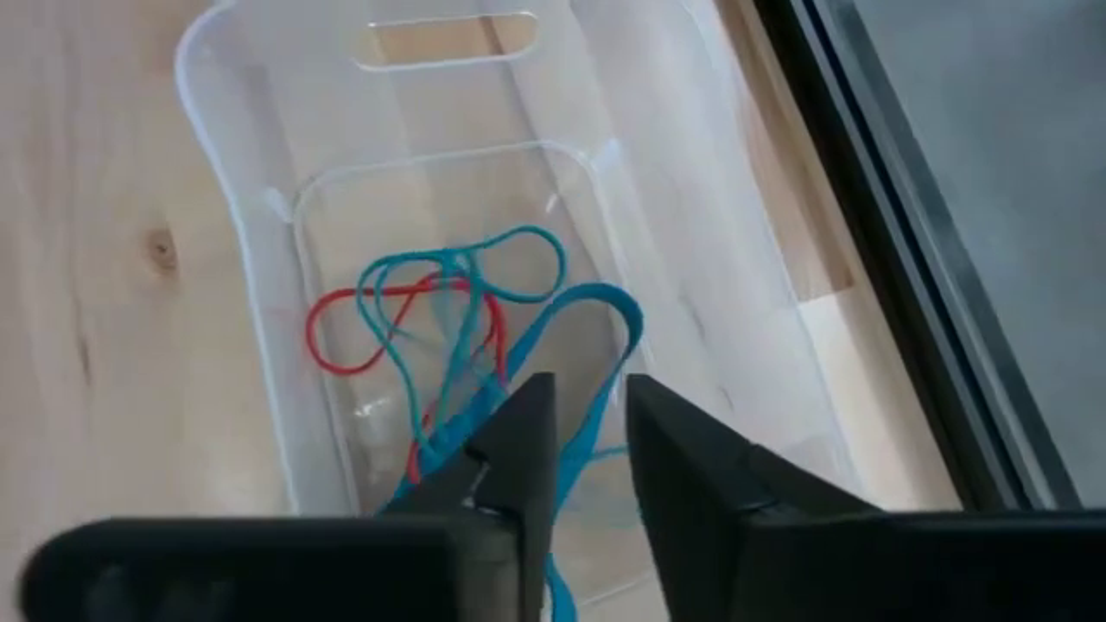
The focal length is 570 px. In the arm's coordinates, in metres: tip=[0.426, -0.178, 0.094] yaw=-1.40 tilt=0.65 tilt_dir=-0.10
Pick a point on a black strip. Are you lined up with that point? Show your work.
Black strip: at (992, 489)
Where the gripper would land if lowered vertically: (523, 431)
Gap right in the picture ≈ 0.196 m
Gap up in the picture ≈ -0.023 m
Picture right, in the arm's axes = (cos(yaw), sin(yaw)) = (cos(-1.40), sin(-1.40)) = (0.170, -0.985)
Picture up, in the arm's axes = (-sin(yaw), cos(yaw)) = (0.985, 0.170)
Move = gap right × picture right + gap up × picture up = 0.196 × (0.170, -0.985) + (-0.023) × (0.985, 0.170) = (0.011, -0.197) m
Goal = tip + move = (0.426, -0.178) + (0.011, -0.197) = (0.437, -0.375) m
Length of the move = √(0.011² + (-0.197)²) = 0.197 m
Lined up (within 0.02 m)? 0.197 ≥ 0.02, so no
